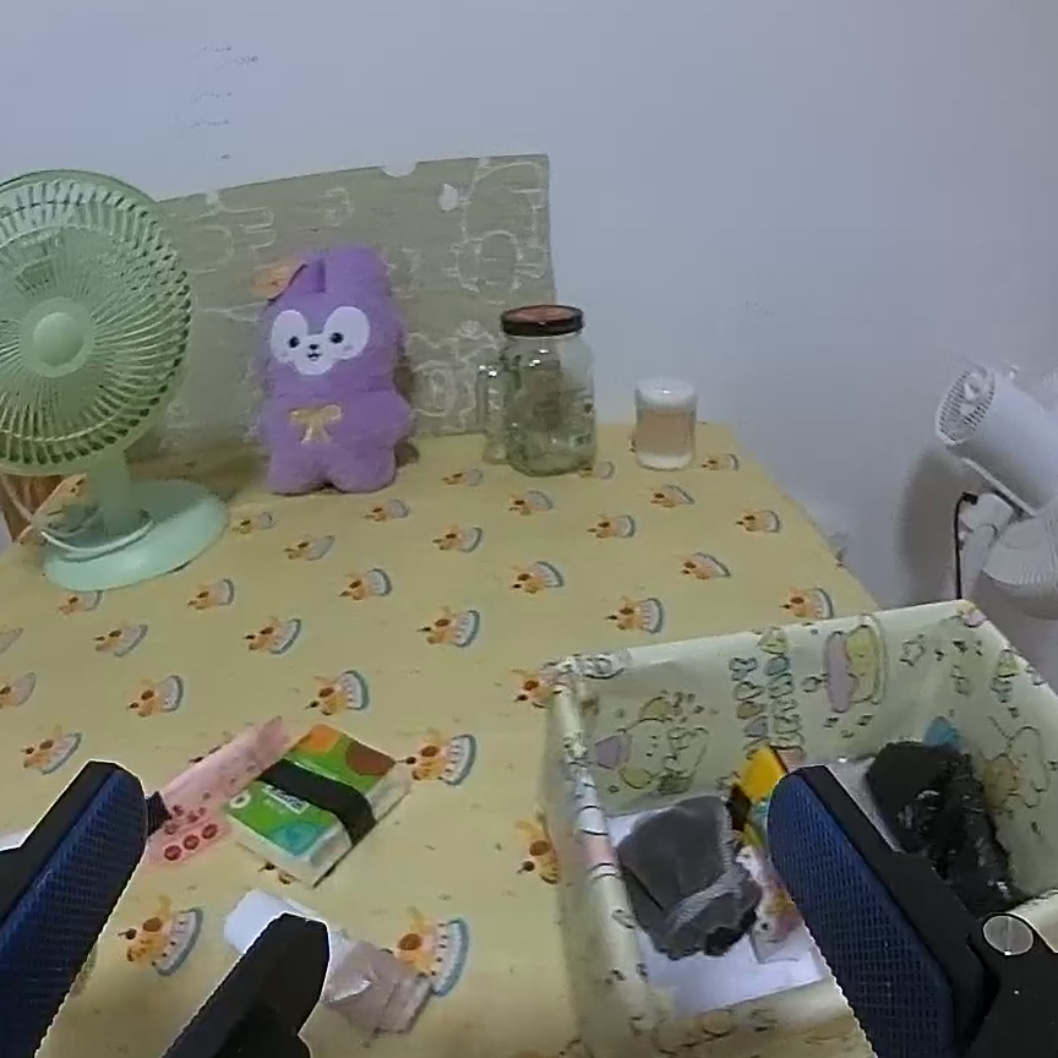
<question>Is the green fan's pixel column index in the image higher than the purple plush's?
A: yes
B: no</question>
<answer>B</answer>
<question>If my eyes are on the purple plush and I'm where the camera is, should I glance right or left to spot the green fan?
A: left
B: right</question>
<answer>A</answer>
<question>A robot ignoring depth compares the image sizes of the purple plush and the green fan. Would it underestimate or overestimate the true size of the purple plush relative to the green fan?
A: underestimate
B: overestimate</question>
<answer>A</answer>
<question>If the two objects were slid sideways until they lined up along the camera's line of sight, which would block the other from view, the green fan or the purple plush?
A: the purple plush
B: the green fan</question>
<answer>B</answer>
